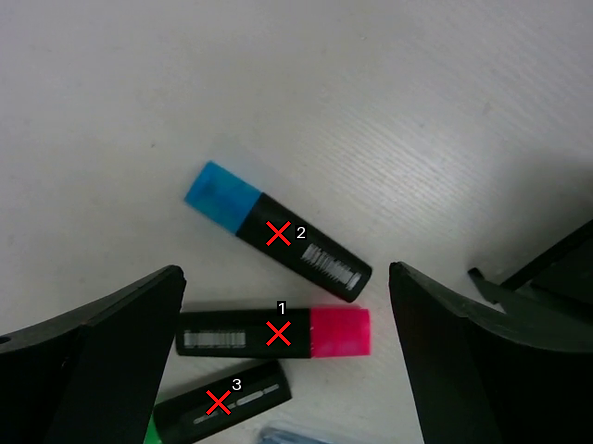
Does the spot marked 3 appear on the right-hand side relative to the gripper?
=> nope
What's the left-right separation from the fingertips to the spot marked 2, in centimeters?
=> left by 0.5
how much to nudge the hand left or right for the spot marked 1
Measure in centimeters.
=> left by 0.5
